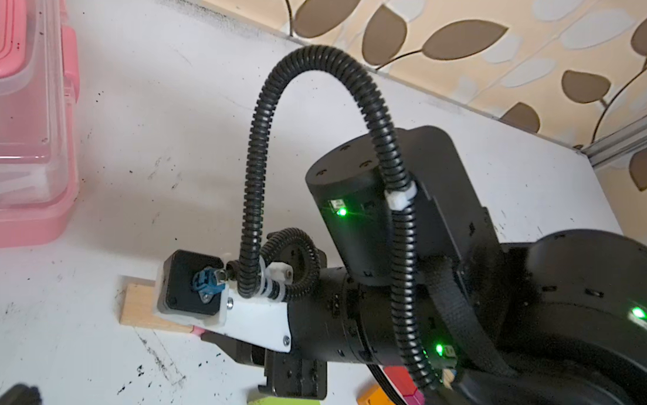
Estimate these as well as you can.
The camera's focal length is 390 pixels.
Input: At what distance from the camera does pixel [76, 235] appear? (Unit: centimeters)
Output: 30.1
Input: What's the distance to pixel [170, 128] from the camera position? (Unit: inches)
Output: 15.6
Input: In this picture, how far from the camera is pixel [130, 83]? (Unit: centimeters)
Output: 39.2
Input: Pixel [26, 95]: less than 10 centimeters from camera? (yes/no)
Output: no
